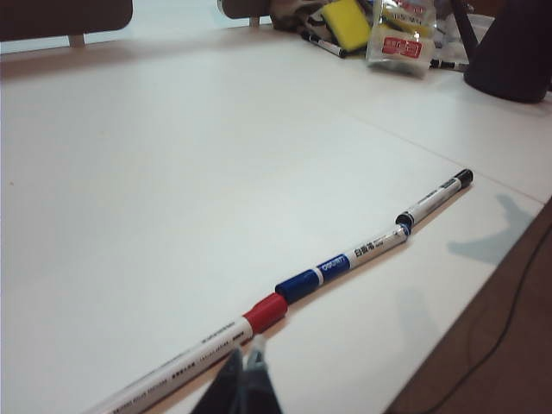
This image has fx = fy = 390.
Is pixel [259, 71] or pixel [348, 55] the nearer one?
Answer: pixel [259, 71]
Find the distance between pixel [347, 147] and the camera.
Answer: 48.6 cm
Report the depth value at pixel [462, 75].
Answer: 79.7 cm
